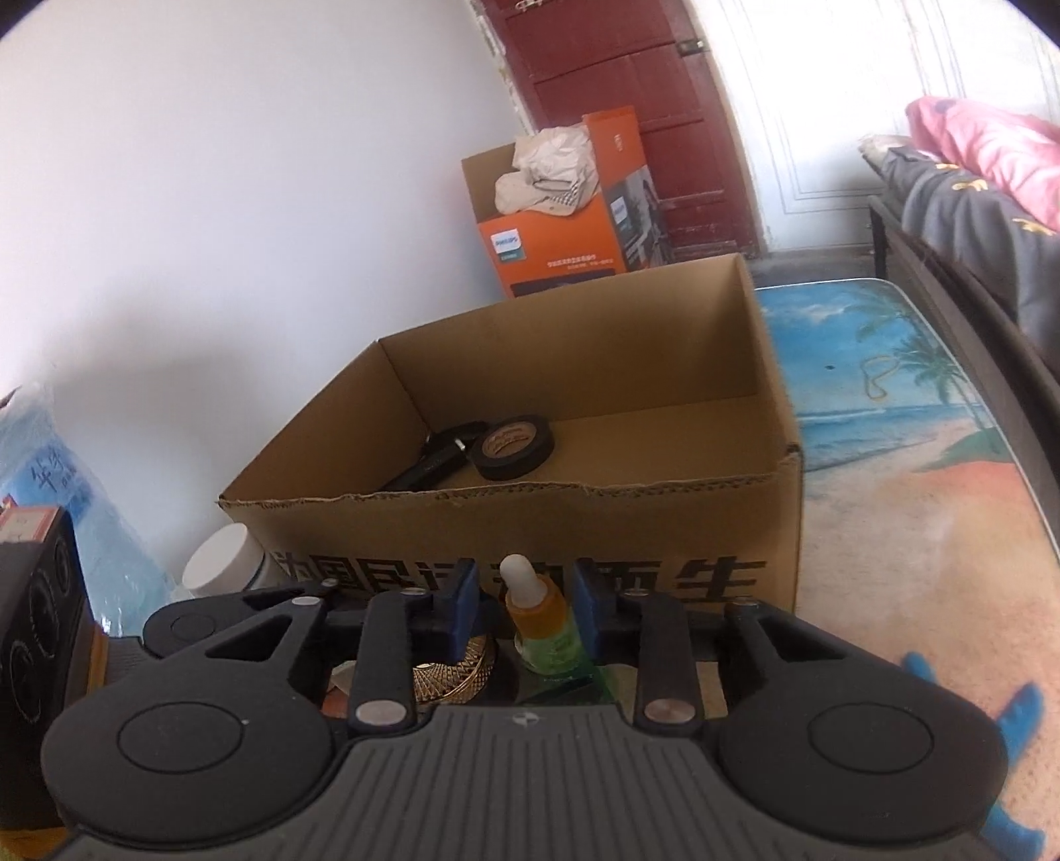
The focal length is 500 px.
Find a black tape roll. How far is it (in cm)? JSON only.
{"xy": [521, 444], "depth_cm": 38.9}
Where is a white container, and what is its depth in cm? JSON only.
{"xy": [230, 560], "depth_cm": 21.7}
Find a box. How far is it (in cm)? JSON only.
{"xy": [679, 345], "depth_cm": 34.4}
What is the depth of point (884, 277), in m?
1.073
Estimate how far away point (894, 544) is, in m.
0.208
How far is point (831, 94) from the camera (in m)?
1.201
